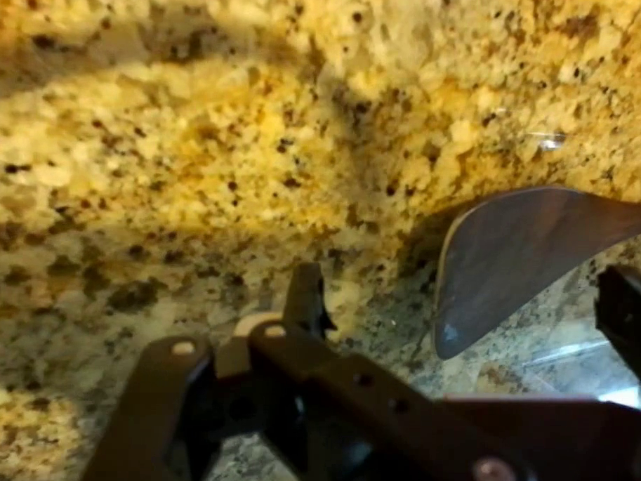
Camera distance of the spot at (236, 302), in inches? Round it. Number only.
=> 8
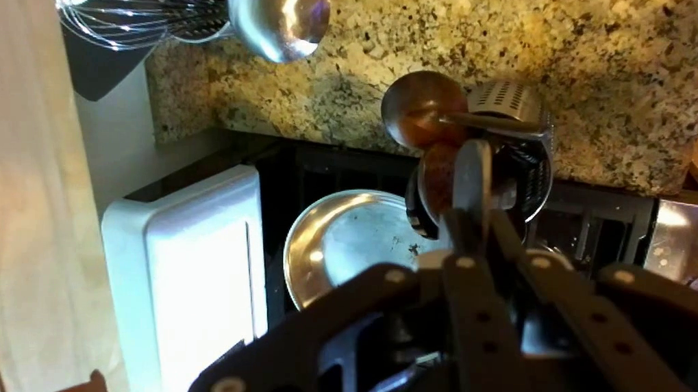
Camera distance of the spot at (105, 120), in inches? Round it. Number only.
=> 24
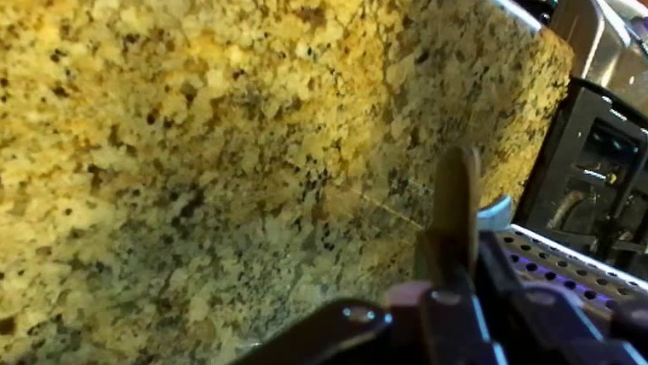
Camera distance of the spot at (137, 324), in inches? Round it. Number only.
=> 12
